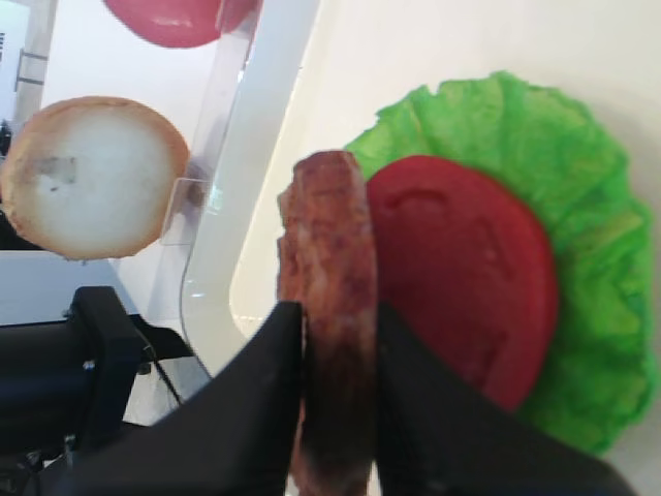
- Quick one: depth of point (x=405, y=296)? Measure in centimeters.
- Its depth is about 15.0 centimeters.
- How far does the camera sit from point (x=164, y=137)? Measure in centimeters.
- Roughly 28.4 centimeters from the viewpoint.
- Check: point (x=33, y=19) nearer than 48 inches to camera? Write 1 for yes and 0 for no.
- 0
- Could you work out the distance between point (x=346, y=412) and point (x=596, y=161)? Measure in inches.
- Somewhere around 3.2 inches.
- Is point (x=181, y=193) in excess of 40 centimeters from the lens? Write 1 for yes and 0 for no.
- 0
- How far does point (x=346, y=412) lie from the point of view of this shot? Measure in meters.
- That's 0.099 meters.
